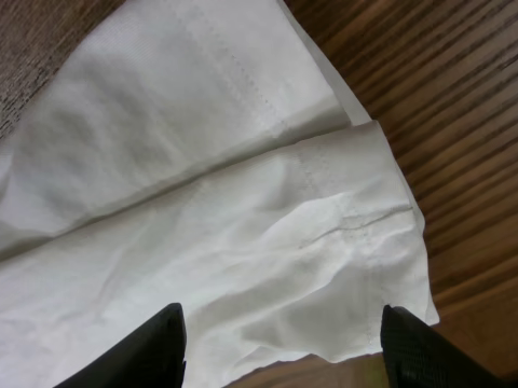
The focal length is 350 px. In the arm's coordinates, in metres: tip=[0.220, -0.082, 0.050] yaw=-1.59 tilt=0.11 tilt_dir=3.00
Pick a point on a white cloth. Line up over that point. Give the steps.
White cloth: pixel (269, 237)
Going straight down, the gripper lands at: (293, 212)
Error right in the image ≈ -0.011 m
Error up in the image ≈ -0.013 m
Image right, in the arm's axes = (cos(yaw), sin(yaw)) = (cos(-1.59), sin(-1.59)) = (-0.019, -1.000)
Image up, in the arm's axes = (-sin(yaw), cos(yaw)) = (1.000, -0.019)
Move = error right × image right + error up × image up = -0.011 × (-0.019, -1.000) + (-0.013) × (1.000, -0.019) = (-0.013, 0.011) m
Target = tip + move = (0.220, -0.082) + (-0.013, 0.011) = (0.207, -0.071) m
Length of the move = √((-0.013)² + 0.011²) = 0.017 m
Lined up before moving (within 0.02 m)? 0.017 < 0.02, so yes
